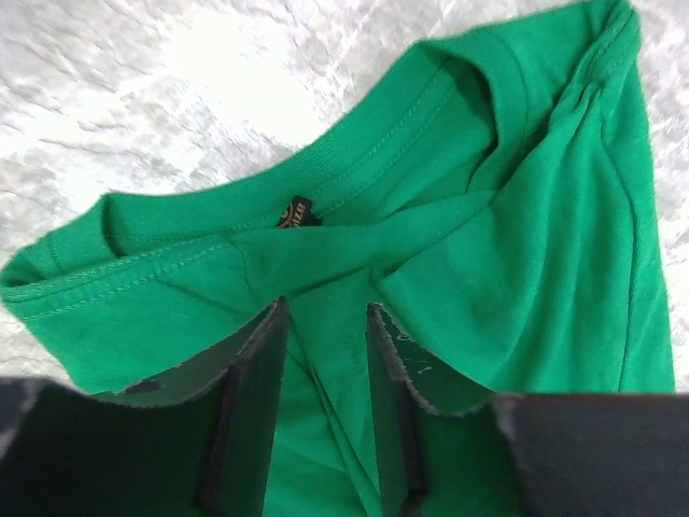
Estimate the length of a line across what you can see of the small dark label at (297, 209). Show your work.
Actual size ≈ 1.1 cm
Edges: (297, 196), (299, 226)
Size in the image = √((299 - 297)² + (226 - 196)²) = 30 px
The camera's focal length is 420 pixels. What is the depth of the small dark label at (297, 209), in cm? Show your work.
Distance = focal length × actual size / size in the image = 420 × 1.1 / 30 = 15.4 cm
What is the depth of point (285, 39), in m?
0.151
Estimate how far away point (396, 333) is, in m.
0.113
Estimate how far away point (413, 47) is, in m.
0.155
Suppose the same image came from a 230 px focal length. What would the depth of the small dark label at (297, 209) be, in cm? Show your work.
Distance = focal length × actual size / size in the image = 230 × 1.1 / 30 = 8.4 cm
